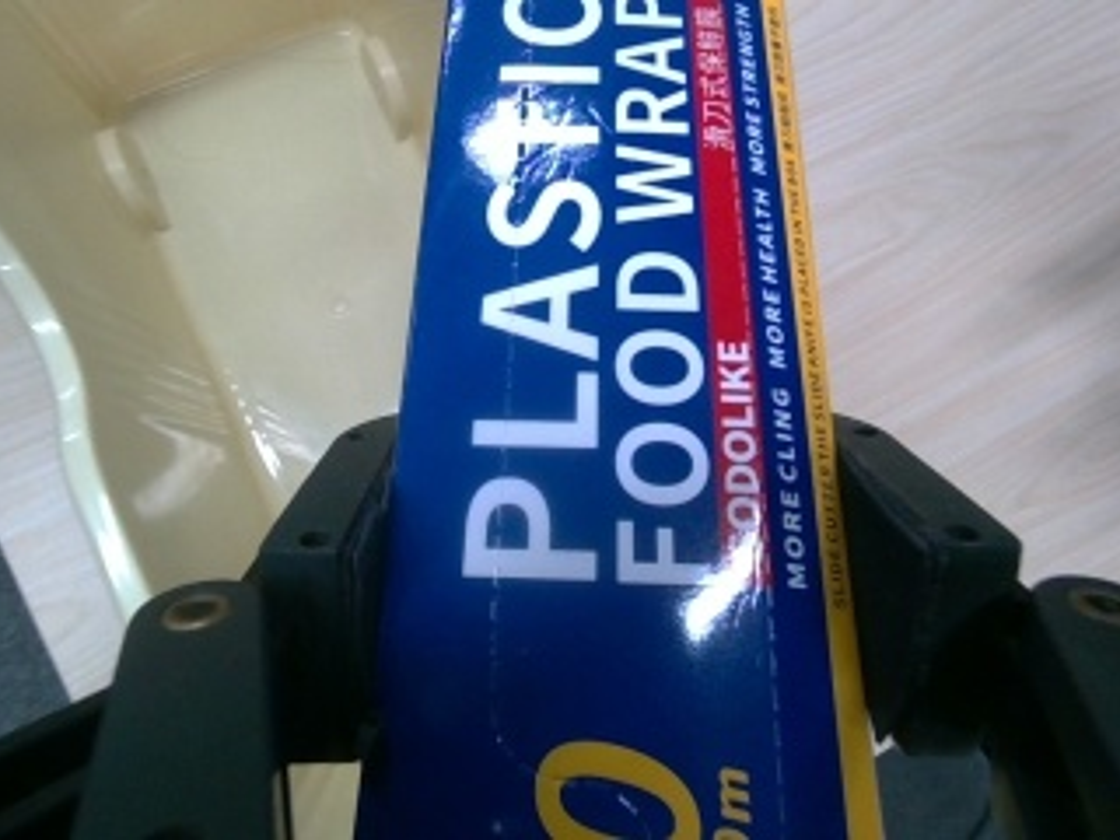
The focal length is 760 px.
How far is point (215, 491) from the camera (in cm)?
30.3
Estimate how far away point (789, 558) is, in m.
0.084
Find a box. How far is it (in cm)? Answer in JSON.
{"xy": [621, 691], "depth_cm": 7.9}
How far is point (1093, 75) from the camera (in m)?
0.446
